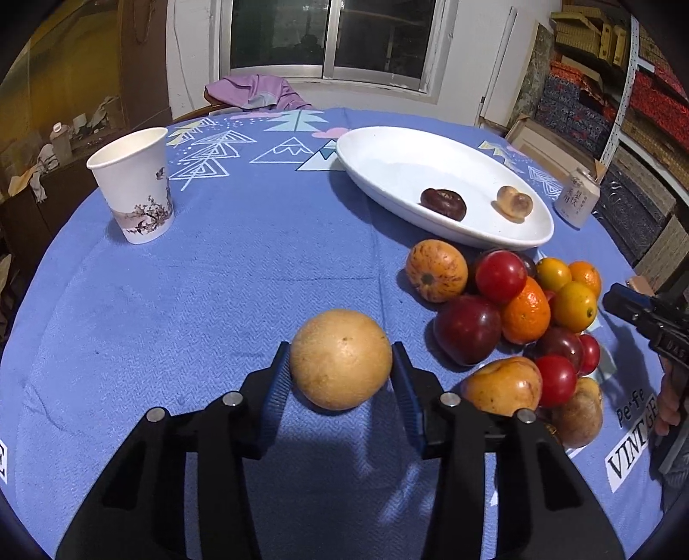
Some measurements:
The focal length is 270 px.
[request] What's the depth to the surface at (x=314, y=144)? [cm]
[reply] Somewhere near 32.8 centimeters.
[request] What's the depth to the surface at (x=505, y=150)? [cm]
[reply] Somewhere near 46.9 centimeters.
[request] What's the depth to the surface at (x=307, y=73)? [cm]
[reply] Somewhere near 103.5 centimeters.
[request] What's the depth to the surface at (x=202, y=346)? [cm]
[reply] Somewhere near 13.1 centimeters.
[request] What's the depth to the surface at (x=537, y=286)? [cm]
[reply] Somewhere near 13.6 centimeters.
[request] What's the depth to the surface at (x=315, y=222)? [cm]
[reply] Somewhere near 21.2 centimeters.
